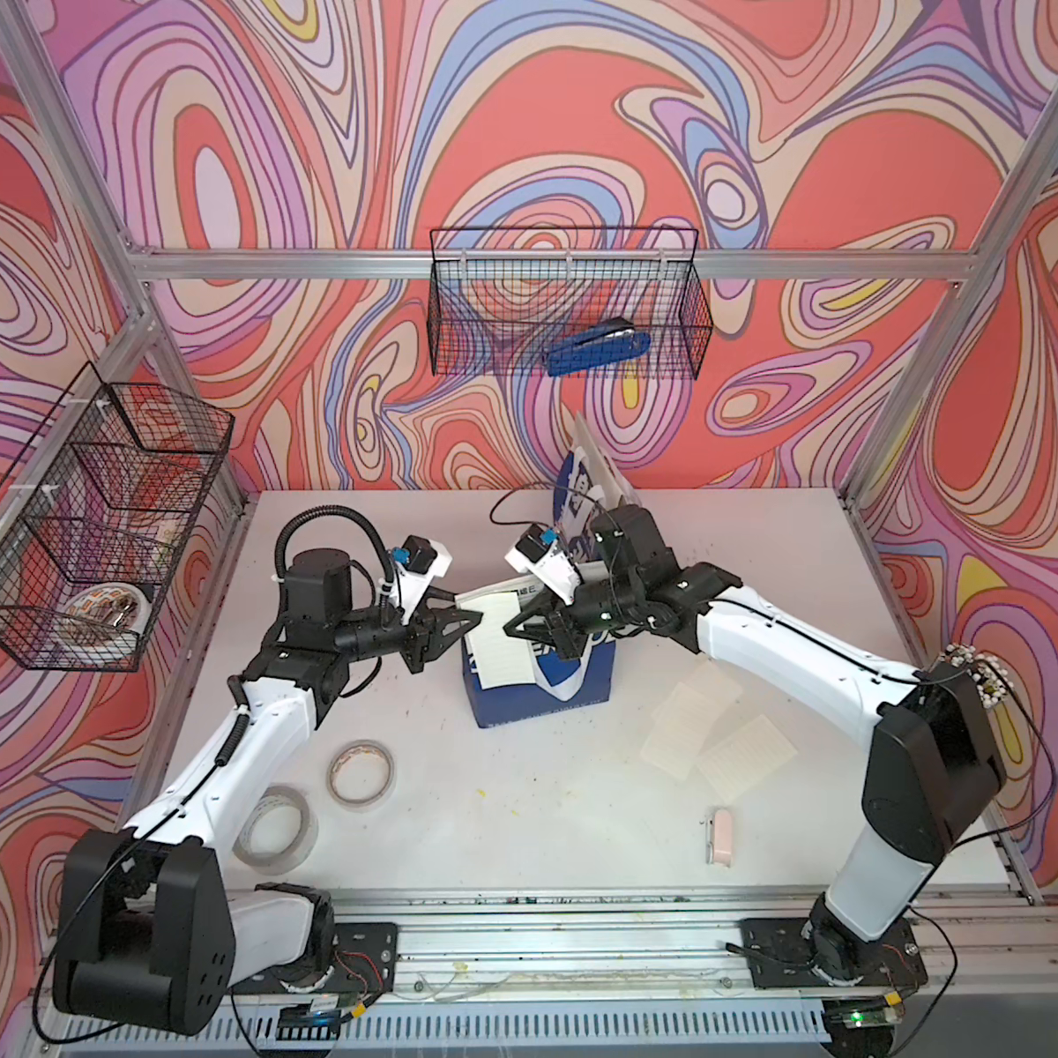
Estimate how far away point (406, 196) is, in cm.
87.0
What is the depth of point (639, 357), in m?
0.912
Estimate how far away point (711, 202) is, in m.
0.874
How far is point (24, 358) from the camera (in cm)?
73.3
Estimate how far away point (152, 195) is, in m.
0.848
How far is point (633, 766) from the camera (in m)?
0.902
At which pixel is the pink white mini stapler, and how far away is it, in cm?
(722, 820), 82.0 cm
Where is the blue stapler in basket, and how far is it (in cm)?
(609, 342), 90.8 cm
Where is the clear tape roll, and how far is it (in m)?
(280, 834), 0.833 m
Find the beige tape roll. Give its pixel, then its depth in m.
(361, 773), 0.890 m
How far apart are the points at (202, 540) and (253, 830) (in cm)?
54.7
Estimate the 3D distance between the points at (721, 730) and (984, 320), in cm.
69.6
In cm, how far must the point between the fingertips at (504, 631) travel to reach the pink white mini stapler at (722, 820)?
36.8
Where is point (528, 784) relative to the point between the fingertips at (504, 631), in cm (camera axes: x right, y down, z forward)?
3.1, 21.9, 9.2
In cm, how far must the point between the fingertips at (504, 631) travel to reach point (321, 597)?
24.5
